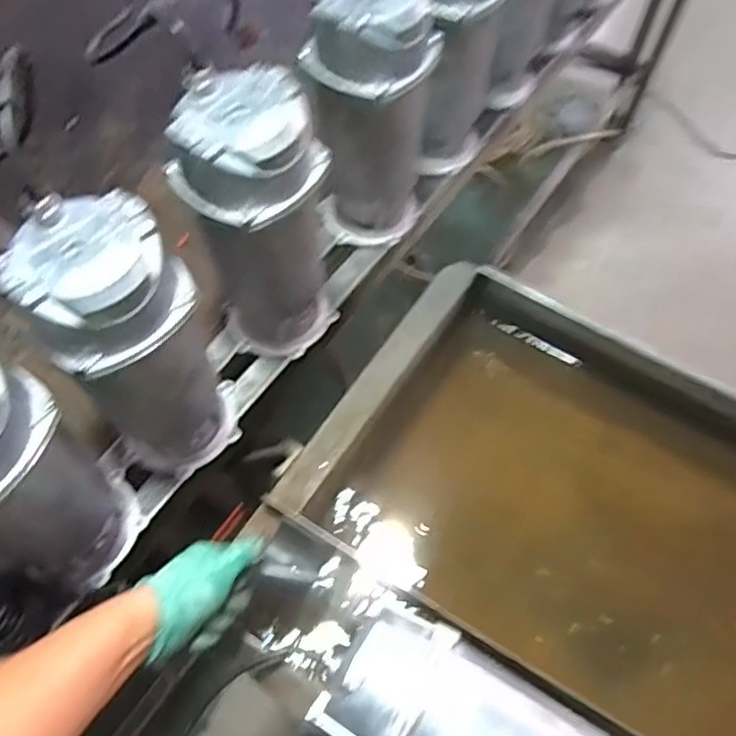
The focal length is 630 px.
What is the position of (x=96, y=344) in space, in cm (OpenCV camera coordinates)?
(-21.9, -1.7, 51.8)

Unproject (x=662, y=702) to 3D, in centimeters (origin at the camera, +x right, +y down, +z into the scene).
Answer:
(37.7, 42.9, 77.0)

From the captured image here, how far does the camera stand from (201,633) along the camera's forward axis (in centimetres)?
55.3

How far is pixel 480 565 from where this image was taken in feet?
2.79

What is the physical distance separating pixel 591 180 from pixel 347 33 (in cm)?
177.3

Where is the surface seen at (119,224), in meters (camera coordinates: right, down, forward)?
(-0.194, -0.110, 0.509)

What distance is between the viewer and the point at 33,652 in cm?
43.7

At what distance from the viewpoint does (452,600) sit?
2.767 feet

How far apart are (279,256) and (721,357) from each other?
1.86m

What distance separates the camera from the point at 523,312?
870 millimetres

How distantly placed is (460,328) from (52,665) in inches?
25.71

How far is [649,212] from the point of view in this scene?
213.3 cm

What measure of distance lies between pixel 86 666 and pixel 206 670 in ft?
3.27

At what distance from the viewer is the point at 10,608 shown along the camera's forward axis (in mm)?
583

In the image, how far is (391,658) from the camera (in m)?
0.49

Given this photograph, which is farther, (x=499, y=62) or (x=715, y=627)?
(x=499, y=62)

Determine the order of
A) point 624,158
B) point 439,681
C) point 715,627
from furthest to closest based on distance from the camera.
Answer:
point 624,158 → point 715,627 → point 439,681

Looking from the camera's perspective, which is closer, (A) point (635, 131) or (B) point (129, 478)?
(B) point (129, 478)

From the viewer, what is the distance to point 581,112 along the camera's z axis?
239.1 centimetres

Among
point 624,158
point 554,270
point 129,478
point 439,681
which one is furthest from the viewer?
point 624,158

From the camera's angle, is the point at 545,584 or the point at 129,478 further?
the point at 545,584

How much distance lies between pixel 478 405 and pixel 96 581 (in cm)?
53.6

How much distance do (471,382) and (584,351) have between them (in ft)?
0.52
